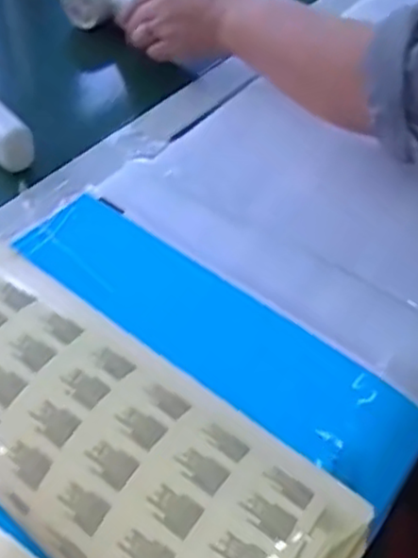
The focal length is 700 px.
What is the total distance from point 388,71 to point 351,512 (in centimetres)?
30.1

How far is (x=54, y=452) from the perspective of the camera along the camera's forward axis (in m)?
0.365

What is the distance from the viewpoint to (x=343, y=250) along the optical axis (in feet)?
1.706

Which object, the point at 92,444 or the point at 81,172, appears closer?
the point at 92,444

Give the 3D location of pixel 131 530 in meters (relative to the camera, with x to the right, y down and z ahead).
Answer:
(-0.036, 0.115, 0.341)

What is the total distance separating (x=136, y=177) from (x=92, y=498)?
0.922 ft

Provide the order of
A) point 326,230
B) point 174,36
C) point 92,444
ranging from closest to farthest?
point 92,444
point 326,230
point 174,36

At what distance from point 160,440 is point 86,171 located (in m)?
0.276

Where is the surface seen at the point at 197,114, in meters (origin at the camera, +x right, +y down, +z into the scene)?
(-0.010, -0.150, 0.626)

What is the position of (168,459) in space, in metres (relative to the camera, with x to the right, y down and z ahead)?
(-0.020, 0.087, 0.357)

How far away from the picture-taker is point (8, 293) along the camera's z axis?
42.2 cm

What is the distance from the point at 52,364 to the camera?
15.21 inches

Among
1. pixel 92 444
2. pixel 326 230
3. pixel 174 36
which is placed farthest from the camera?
pixel 174 36

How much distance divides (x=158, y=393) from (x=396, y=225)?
246 millimetres

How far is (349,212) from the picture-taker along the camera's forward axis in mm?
534

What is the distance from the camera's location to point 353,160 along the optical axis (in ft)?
1.871

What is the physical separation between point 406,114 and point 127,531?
0.341 m

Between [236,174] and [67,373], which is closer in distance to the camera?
[67,373]

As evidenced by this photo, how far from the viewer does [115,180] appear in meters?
0.557

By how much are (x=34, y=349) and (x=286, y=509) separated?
156mm

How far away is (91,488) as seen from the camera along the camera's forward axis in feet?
1.149

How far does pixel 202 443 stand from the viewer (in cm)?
36.7

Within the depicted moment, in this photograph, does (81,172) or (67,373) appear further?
(81,172)
